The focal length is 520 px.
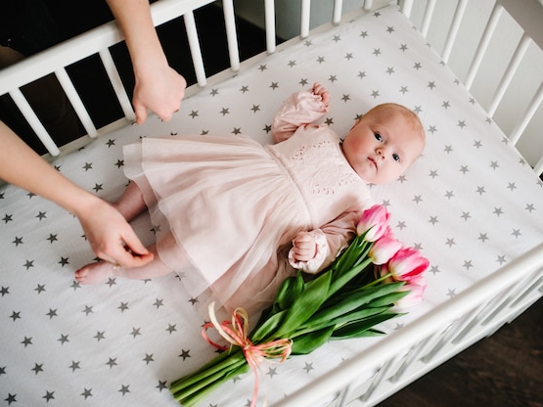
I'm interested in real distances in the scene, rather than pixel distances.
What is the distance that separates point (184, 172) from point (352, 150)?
36 cm

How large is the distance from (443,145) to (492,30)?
257 mm

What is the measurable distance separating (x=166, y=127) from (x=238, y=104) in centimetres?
18

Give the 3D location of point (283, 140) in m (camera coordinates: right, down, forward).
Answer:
(0.03, -0.15, 1.19)

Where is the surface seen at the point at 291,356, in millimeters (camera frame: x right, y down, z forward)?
(37, 288, 973)

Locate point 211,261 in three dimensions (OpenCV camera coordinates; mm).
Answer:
(-114, 111, 989)

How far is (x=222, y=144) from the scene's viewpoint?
3.63ft

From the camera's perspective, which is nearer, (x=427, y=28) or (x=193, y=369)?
(x=193, y=369)

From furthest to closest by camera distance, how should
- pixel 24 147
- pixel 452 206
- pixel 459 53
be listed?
pixel 459 53
pixel 452 206
pixel 24 147

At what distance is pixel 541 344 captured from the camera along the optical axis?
146cm

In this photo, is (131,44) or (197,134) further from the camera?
(197,134)

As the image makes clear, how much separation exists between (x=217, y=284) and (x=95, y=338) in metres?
0.26

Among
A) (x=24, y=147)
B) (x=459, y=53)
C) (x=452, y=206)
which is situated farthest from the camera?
(x=459, y=53)

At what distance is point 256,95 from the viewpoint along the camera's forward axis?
1.23 meters

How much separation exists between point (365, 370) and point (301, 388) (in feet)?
0.29

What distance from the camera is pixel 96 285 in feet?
3.44

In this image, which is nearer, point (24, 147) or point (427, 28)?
point (24, 147)

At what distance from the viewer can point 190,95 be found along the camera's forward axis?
1.24m

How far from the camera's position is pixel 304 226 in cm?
105

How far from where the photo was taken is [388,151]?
107cm

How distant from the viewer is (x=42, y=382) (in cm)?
97

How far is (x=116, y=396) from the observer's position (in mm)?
961

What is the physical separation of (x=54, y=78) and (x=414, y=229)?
3.20 feet
